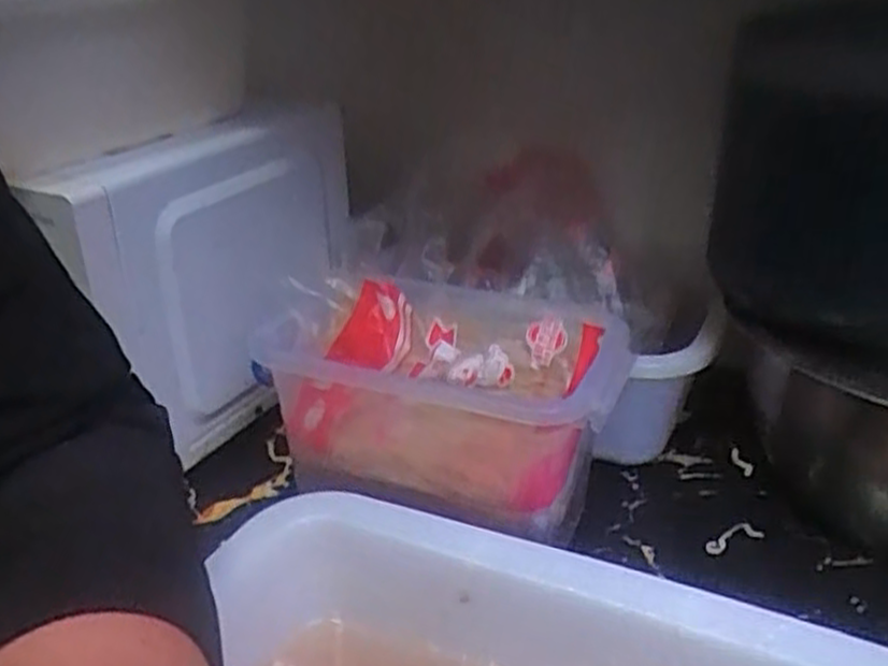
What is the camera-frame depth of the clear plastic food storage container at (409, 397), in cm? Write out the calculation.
Edge pixels: (273, 371), (591, 430)
Real size across the line of sight ~ 21.7 cm
Size in the image = sqrt((591 - 273)**2 + (430 - 371)**2) = 323 px
Focal length ~ 860 px
Depth = focal length * real size / size in the image = 860 * 21.7 / 323 = 57.8 cm
